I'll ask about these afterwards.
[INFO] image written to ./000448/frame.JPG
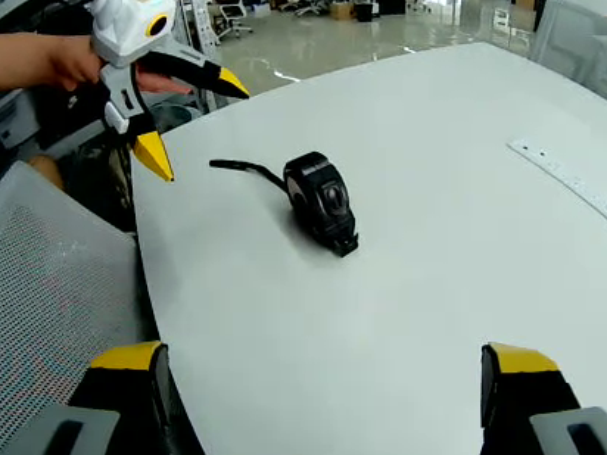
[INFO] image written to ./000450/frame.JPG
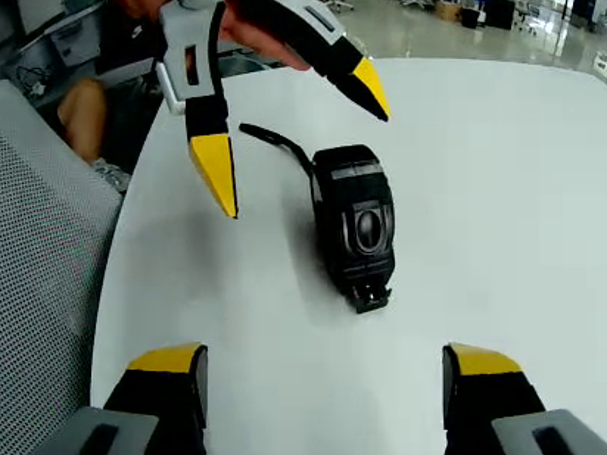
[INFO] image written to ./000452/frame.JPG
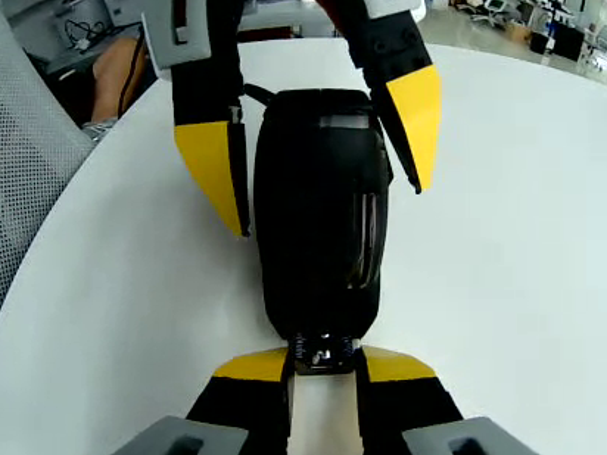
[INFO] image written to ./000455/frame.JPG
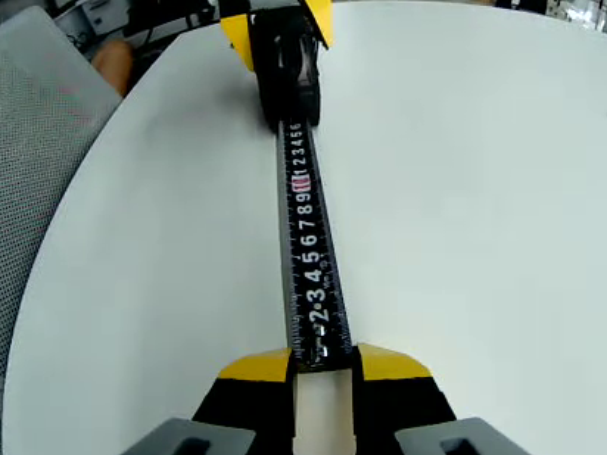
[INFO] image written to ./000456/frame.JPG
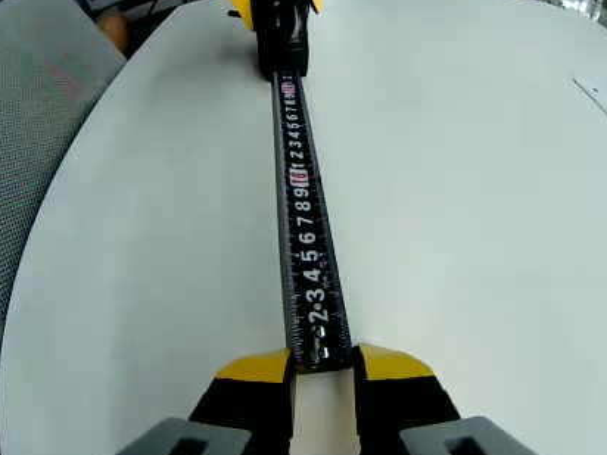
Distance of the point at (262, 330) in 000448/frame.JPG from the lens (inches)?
11.2
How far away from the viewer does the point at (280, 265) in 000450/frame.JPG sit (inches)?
9.4
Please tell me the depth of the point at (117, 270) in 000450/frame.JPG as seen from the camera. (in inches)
9.5
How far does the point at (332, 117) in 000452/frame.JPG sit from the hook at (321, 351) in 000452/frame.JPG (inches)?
3.2
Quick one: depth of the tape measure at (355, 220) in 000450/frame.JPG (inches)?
7.3
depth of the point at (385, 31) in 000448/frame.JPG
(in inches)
134.9
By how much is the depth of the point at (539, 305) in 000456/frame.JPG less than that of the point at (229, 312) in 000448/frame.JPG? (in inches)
6.9
